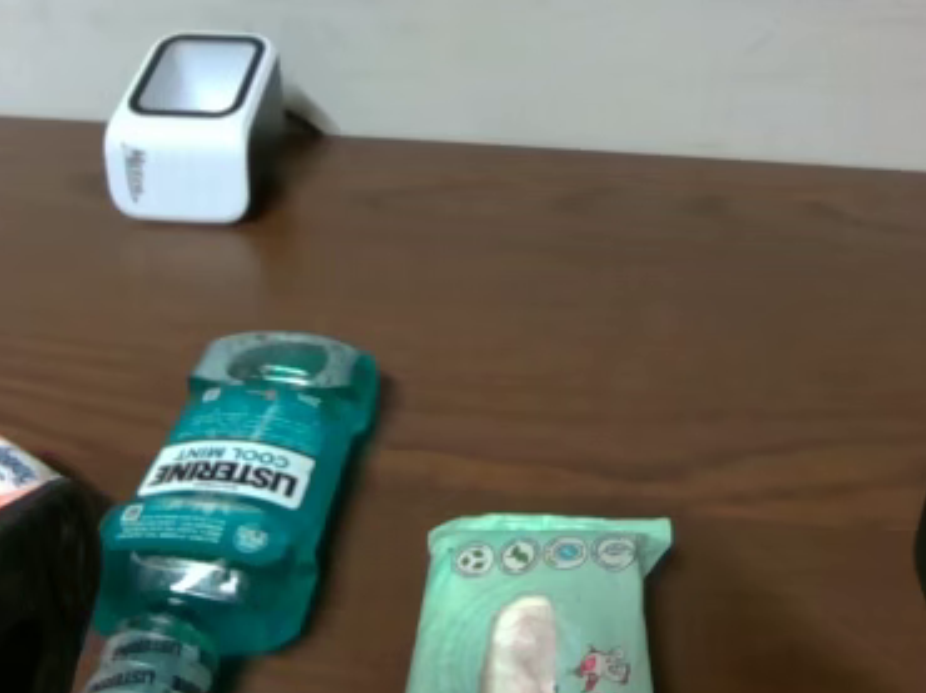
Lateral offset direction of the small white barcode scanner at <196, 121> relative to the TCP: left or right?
That's left.

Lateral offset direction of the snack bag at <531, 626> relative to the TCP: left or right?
That's right.

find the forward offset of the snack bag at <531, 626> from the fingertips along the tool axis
0.095 m from the fingertips.

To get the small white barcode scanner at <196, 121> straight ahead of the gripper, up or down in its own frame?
You'd move down.

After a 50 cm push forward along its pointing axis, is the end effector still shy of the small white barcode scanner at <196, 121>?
no

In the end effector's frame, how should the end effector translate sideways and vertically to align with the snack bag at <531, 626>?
It's 0.011 m to the right and 0.121 m down in the gripper's frame.

